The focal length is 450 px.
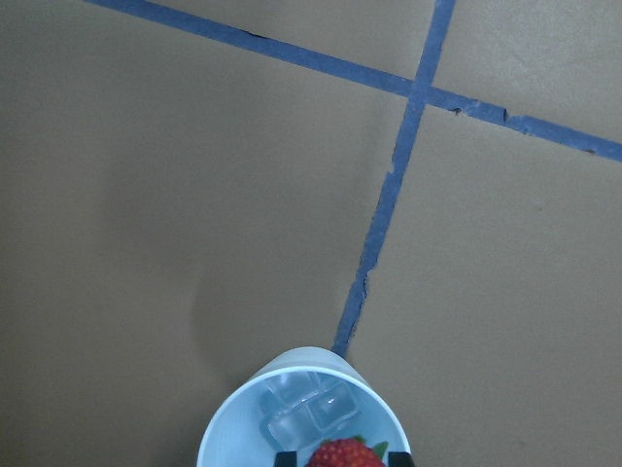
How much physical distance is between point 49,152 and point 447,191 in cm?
22.0

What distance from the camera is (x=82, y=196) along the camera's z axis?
0.249 m

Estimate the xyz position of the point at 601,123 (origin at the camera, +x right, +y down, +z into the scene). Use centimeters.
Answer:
(15.9, -6.2, 24.6)

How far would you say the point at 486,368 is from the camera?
0.244 meters

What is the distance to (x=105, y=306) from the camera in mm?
247

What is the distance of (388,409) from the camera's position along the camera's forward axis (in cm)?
16.5

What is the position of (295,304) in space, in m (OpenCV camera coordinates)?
(-0.008, 0.037, 0.246)

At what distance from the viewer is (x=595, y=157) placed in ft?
0.807

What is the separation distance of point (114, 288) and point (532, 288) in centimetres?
22.7

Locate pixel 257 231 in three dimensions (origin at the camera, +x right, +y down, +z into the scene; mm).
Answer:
(-30, -3, 247)

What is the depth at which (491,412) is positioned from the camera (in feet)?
0.797

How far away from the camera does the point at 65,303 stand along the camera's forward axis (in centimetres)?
24.7

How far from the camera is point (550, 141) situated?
247 mm

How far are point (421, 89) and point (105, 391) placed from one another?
0.238m

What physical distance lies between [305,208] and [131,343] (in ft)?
0.394

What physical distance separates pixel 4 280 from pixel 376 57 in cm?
23.9

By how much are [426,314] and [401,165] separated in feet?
0.269

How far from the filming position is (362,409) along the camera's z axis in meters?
0.225
